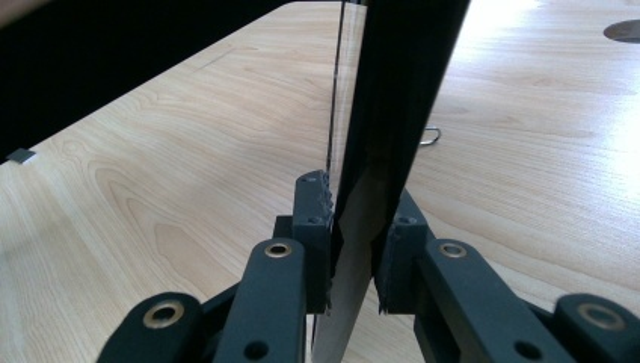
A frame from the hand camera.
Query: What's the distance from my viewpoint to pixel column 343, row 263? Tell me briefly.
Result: Relative to the camera, pixel column 343, row 263 sits at a depth of 8.1 cm.
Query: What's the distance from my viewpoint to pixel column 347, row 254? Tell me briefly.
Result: Relative to the camera, pixel column 347, row 254 sits at a depth of 7.9 cm.
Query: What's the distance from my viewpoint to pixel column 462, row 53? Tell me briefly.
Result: Relative to the camera, pixel column 462, row 53 sits at a depth of 33.9 cm.
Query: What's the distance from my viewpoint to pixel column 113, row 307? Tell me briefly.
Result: Relative to the camera, pixel column 113, row 307 sits at a depth of 21.1 cm.
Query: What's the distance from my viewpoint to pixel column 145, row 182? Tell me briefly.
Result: Relative to the camera, pixel column 145, row 182 sits at a depth of 31.0 cm.
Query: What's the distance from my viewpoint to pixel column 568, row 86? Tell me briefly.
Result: Relative to the camera, pixel column 568, row 86 sits at a depth of 25.9 cm.
